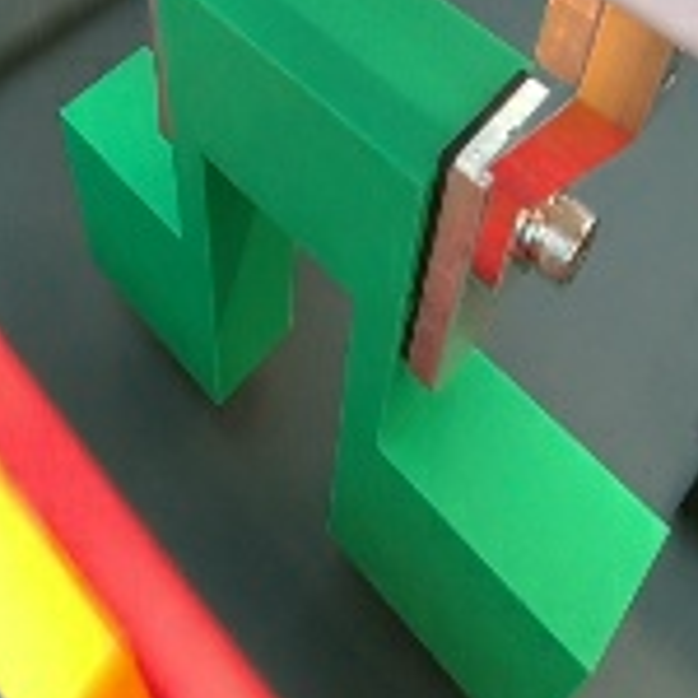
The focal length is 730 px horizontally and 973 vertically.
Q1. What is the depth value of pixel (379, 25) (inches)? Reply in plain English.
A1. I'd say 5.2 in.

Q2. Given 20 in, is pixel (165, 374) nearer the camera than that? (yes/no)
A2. Yes

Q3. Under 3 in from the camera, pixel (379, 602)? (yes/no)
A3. No

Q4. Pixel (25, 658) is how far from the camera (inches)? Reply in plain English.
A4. 4.1 in or so.

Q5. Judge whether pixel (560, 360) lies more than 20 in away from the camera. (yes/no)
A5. No

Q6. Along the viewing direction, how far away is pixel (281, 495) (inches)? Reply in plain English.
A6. Pixel (281, 495) sits about 8.4 in away.

